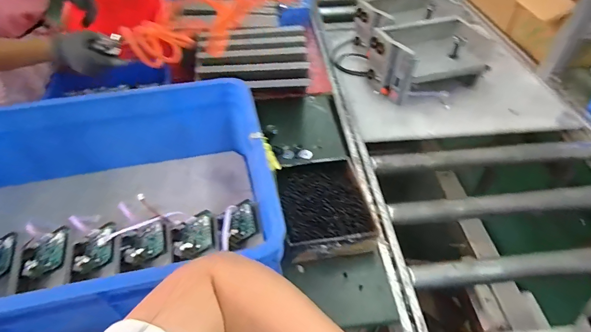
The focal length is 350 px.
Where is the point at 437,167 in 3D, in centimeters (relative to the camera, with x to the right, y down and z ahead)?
(35.7, 0.3, 88.0)

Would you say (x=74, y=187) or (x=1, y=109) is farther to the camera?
(x=74, y=187)

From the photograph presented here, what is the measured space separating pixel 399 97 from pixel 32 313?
0.886 m

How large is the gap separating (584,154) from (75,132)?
4.074 feet

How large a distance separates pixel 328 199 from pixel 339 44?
735 mm

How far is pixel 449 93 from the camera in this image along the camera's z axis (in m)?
0.999

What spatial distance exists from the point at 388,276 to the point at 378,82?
591mm

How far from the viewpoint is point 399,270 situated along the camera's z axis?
2.131 ft

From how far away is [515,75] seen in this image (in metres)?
1.110

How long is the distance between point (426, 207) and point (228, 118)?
478 millimetres

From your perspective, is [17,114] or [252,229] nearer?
[252,229]

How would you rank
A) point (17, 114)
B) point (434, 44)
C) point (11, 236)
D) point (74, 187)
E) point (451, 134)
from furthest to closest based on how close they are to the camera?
point (434, 44)
point (451, 134)
point (74, 187)
point (17, 114)
point (11, 236)

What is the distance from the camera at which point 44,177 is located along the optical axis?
777 mm

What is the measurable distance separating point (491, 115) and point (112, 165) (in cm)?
96.7

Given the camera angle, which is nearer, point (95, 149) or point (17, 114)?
point (17, 114)

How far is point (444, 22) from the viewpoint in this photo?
1.022 m

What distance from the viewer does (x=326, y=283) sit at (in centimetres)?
62.9

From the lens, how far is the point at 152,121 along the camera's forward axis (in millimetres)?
760

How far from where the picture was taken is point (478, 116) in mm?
919

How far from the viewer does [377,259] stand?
65.8 centimetres

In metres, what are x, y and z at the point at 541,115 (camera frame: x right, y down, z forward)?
(0.672, -0.139, 0.960)

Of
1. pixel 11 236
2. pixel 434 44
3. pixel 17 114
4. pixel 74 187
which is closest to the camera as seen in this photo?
pixel 11 236

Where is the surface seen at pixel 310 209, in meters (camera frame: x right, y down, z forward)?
(0.030, 0.085, 0.688)
